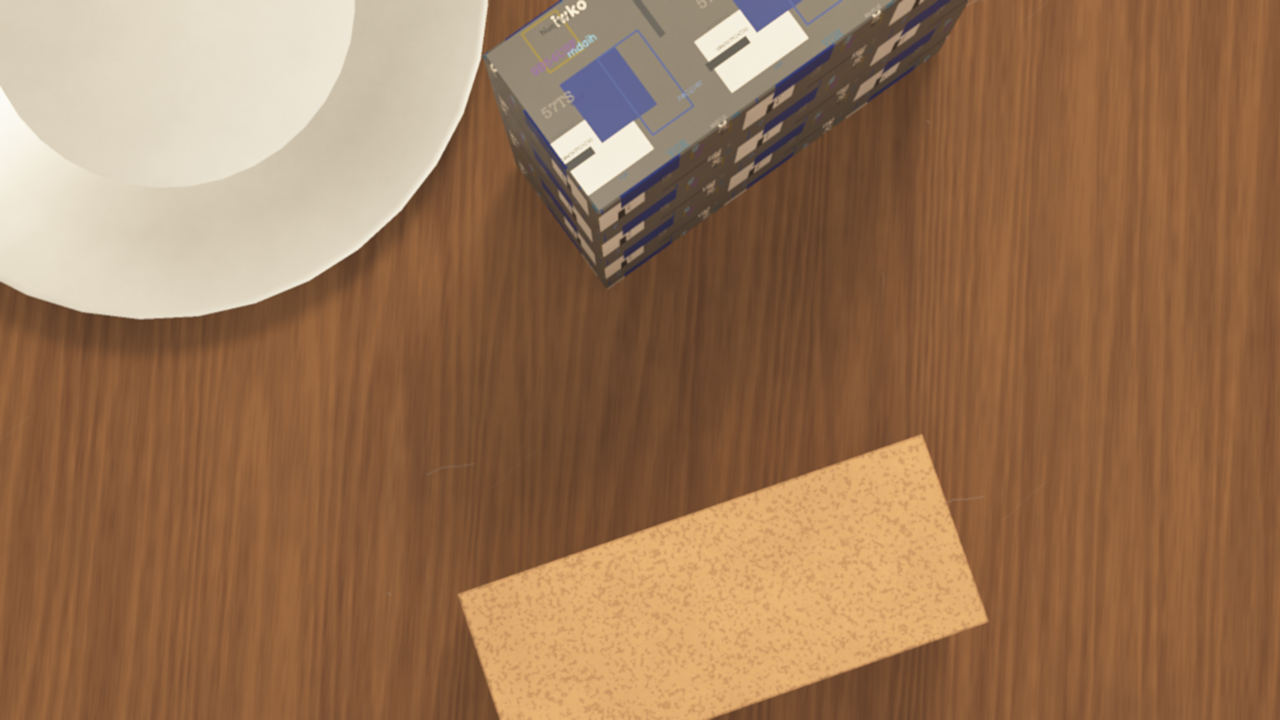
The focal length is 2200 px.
Depth estimate for the spot at <621, 639>, please. Answer in millimetres. Just the number. 803
Please tell me the depth of the spot at <1063, 610> as seen from the camera. Answer in millimetres. Just the number. 900
Give me the depth of the spot at <126, 248>. Answer in millimetres. Just the number. 901
Along the viewing direction, how far away is the box at <732, 599>? Answer in millimetres. Just the number. 804
If I'm looking through this camera, how far away is the spot at <720, 263>? Answer in millimetres. Just the number. 913
Find the distance between the spot at <127, 713> and the camera. Answer in millimetres. Just the number. 896
depth of the spot at <101, 40>
Answer in millimetres. Just the number. 918
If I'm looking through this camera, how far away is the spot at <598, 681>? Answer in millimetres. Just the number. 801
